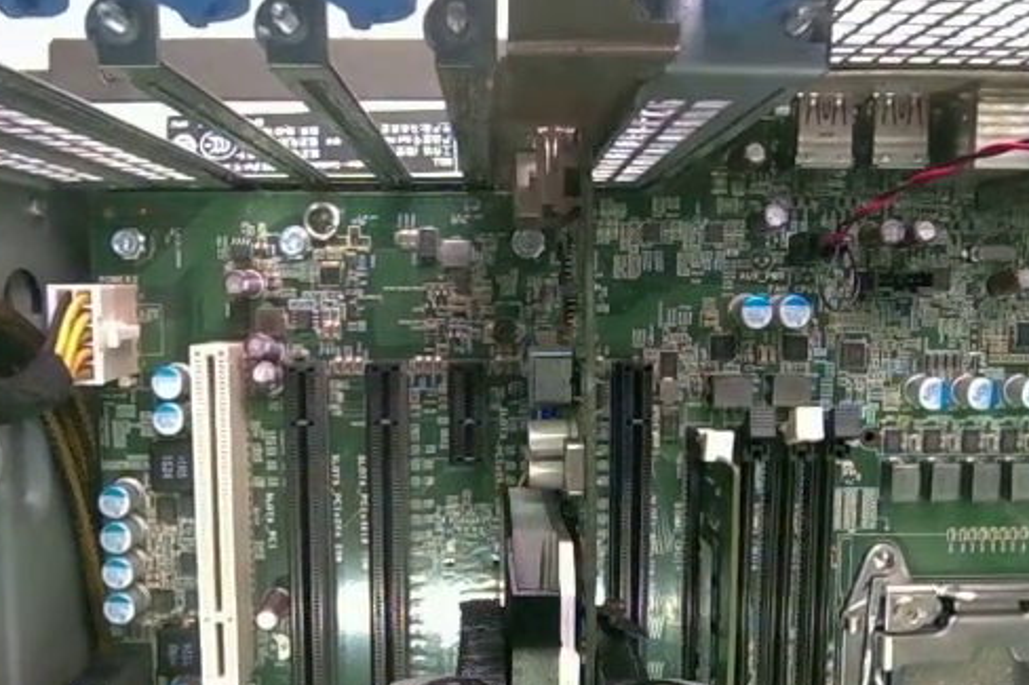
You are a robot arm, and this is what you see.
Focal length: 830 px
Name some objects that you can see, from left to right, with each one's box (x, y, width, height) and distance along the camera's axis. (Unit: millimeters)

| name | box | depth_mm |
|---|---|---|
| white power connector | [46, 282, 95, 104] | 190 |
| blue cylindrical capacitor | [97, 476, 48, 42] | 206 |
| black PCIe slot | [447, 360, 40, 104] | 207 |
| black PCIe slot | [609, 363, 45, 263] | 208 |

